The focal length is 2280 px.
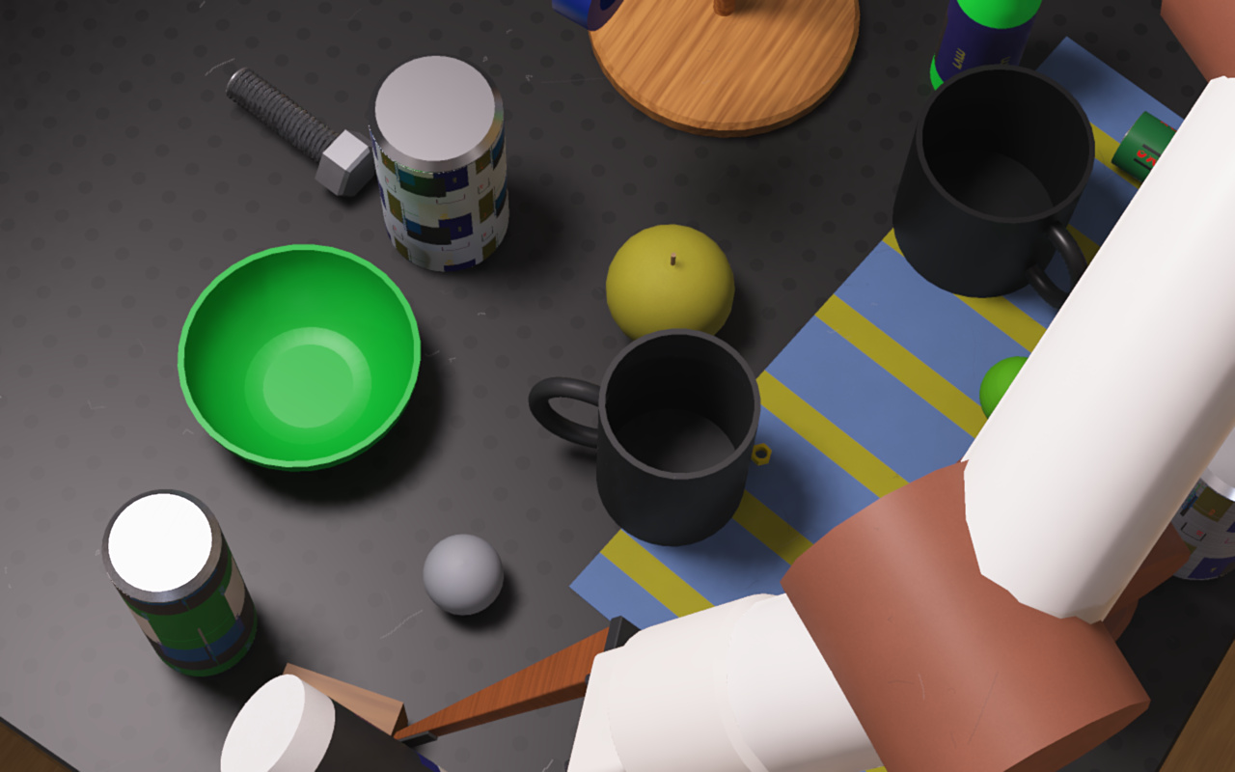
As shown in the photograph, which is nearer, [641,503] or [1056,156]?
[641,503]

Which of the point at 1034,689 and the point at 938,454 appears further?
the point at 938,454

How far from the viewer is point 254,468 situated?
1.165m

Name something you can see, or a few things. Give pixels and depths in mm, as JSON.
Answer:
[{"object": "can", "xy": [440, 160], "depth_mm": 1097}, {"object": "ball", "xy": [463, 574], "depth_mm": 1105}]

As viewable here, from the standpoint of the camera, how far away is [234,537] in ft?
3.776

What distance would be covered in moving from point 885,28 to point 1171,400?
652 millimetres

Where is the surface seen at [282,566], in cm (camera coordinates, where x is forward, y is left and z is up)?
(114.5, 16.9, -9.1)

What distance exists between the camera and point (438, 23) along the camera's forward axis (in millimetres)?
1266

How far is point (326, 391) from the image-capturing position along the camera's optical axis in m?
1.177

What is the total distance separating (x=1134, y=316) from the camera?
65.3cm

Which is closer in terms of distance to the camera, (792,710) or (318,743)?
(792,710)

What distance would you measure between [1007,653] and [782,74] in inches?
25.07

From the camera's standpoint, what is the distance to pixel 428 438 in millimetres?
1173

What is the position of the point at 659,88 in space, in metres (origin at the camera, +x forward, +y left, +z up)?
(1.237, -0.023, 0.162)

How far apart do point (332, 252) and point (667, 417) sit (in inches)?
7.52

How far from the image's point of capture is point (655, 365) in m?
1.119

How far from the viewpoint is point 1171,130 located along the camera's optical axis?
3.984 ft

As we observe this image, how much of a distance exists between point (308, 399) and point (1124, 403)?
605 mm
